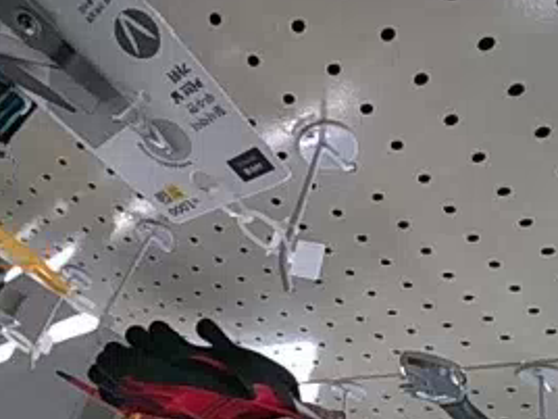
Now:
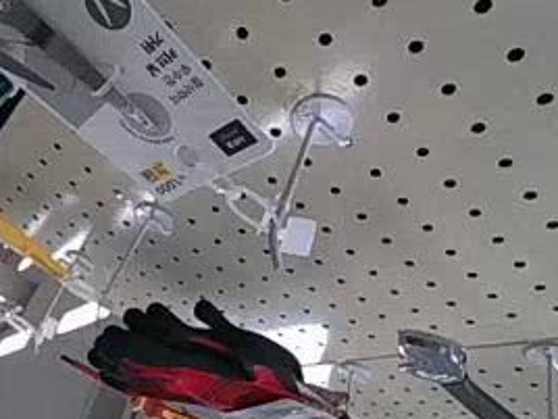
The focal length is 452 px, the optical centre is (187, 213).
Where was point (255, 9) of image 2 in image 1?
[267, 39]
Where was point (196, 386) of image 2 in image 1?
[194, 404]
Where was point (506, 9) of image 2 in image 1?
[508, 47]
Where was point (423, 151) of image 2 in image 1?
[425, 177]
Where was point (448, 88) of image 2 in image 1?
[451, 119]
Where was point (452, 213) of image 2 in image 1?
[451, 238]
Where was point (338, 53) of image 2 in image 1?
[345, 82]
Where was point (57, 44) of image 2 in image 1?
[84, 71]
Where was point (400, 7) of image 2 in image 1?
[408, 42]
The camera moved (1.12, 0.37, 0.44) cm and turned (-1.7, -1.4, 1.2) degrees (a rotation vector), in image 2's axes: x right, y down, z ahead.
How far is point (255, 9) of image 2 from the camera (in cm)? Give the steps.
Same point in image 1: (267, 39)
Lens distortion: small
Without the rotation = (267, 39) rotated by (1.7, 1.4, -1.2) degrees = (276, 21)
Parallax in x = 276 - 255 = 21 px
Pixels from centre = 276 - 187 = 89 px
Depth = (focal length * move right - pixels from centre * move ahead) / parallax = (452 * 1.12 - 89 * 0.44) / 21 = (506.24 - 39.16) / 21 = 467.08 / 21 = 22.2 cm
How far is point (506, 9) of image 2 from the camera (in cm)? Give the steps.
Same point in image 1: (508, 47)
Lens distortion: small
Without the rotation = (508, 47) rotated by (1.7, 1.4, -1.2) degrees = (525, 21)
Parallax in x = 525 - 506 = 19 px
Pixels from centre = 525 - 187 = 338 px
Depth = (focal length * move right - pixels from centre * move ahead) / parallax = (452 * 1.12 - 338 * 0.44) / 19 = (506.24 - 148.72) / 19 = 357.52 / 19 = 18.8 cm
